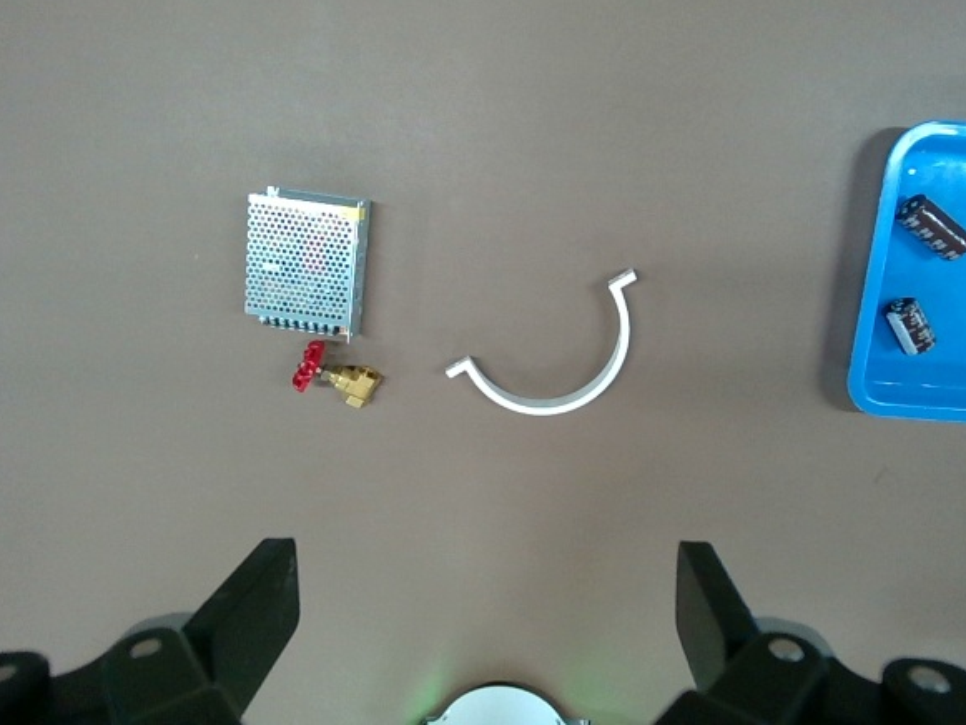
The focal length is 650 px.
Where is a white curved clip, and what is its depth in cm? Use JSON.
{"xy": [539, 408], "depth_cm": 61.6}
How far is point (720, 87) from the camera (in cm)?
56.5
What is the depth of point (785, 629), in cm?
68.5
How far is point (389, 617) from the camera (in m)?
0.699
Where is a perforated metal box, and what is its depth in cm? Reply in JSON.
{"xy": [306, 258], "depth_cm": 57.6}
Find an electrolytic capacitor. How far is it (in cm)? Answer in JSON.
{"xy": [926, 221], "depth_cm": 55.5}
